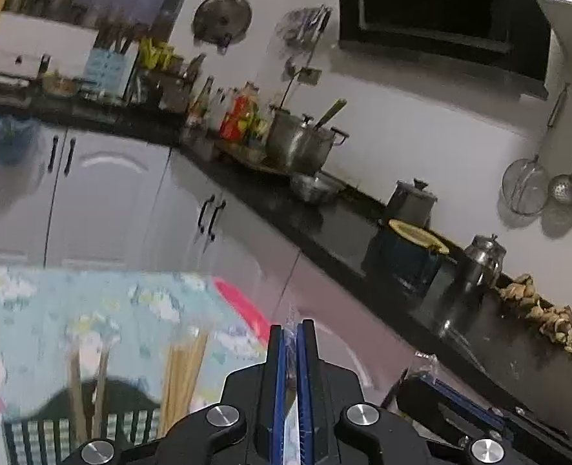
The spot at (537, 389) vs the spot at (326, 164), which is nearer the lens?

the spot at (537, 389)

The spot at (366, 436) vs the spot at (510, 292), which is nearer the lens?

the spot at (366, 436)

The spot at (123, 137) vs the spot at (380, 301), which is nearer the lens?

the spot at (380, 301)

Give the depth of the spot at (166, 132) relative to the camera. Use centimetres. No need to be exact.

143 cm

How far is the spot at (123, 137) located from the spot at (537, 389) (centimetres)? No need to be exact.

140 cm

